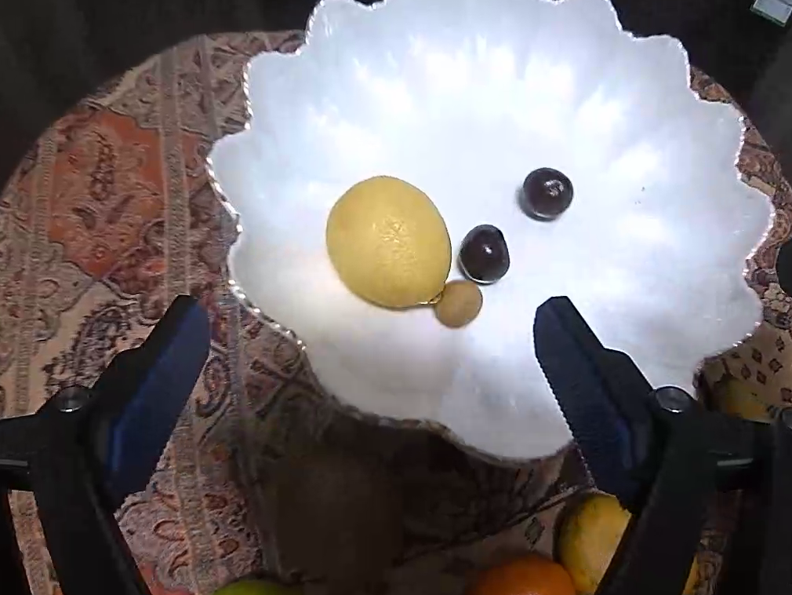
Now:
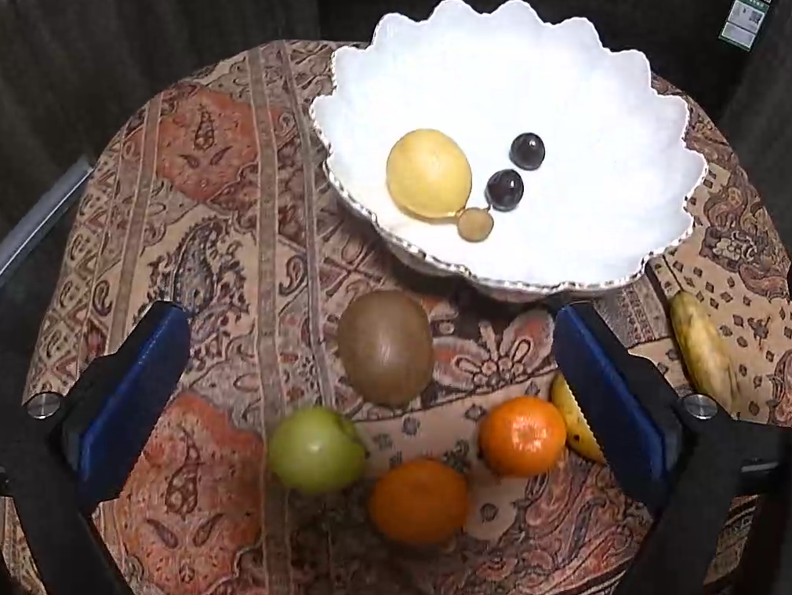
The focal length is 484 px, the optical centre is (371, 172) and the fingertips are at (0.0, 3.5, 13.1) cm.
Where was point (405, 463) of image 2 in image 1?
out of view
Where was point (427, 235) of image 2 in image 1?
[389, 330]
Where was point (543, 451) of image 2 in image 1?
out of view
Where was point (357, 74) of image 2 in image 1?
[282, 94]
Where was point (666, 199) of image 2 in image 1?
[721, 261]
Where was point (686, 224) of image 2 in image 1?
[752, 310]
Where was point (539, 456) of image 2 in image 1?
out of view
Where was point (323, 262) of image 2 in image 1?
[251, 367]
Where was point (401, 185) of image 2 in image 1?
[350, 262]
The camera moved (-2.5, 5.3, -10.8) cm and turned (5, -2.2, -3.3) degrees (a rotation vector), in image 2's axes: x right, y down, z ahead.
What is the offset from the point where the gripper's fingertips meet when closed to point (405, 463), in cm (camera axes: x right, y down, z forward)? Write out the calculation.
In image 1: out of view, so can't triangulate
Depth by eye ≈ 21.2 cm
Right of the camera ≈ 1.7 cm
Down from the camera ≈ 14.7 cm
Offset = (right, down, depth) - fingertips = (1.7, 14.7, 21.2) - (0.0, 3.5, 13.1) = (1.7, 11.2, 8.1) cm
Is that point where the fingertips would close? no
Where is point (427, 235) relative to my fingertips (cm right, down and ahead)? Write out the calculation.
In image 1: (389, 330)
Lens distortion: small
Without the rotation = (389, 330) rotated by (-5, 2.2, 3.3) degrees = (398, 380)
Parallax in y = 380 - 235 = 145 px
Pixels from centre = 380 - 172 = 208 px
Depth = (focal length * move down - pixels from centre * move ahead) / parallax = (484 * 5.3 - 208 * (-10.8)) / 145 = (2565.2 - (-2246.4)) / 145 = 4811.6 / 145 = 33.2 cm
Right of the camera = (x - centre x) * depth / focal length = (427 - 371) * 33.2 / 484 = 3.8 cm
Down from the camera = (y - centre y) * depth / focal length = (235 - 172) * 33.2 / 484 = 4.3 cm
Offset = (right, down, depth) - fingertips = (3.8, 4.3, 33.2) - (0.0, 3.5, 13.1) = (3.8, 0.8, 20.1) cm
Is that point where the fingertips would close? no
